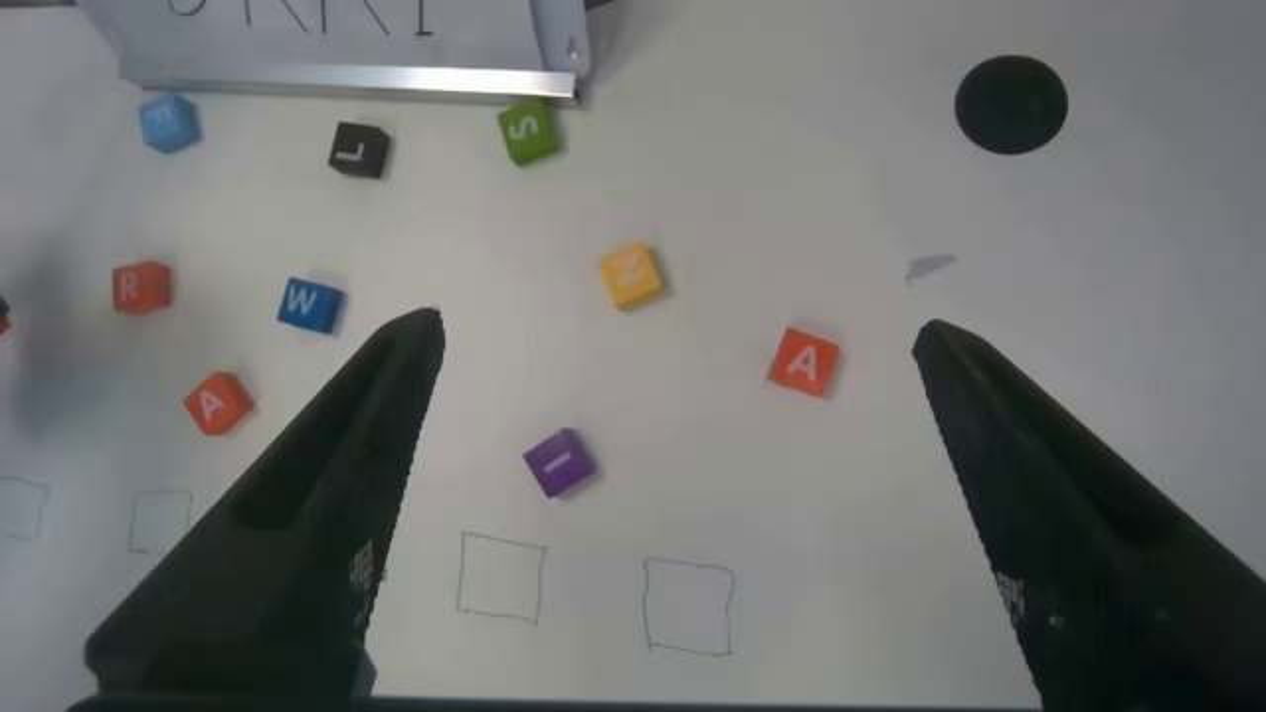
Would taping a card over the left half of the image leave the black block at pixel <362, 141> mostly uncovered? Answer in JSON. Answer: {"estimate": "no"}
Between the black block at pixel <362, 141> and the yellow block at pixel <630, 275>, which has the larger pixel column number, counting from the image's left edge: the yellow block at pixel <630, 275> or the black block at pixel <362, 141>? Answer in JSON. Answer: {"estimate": "the yellow block"}
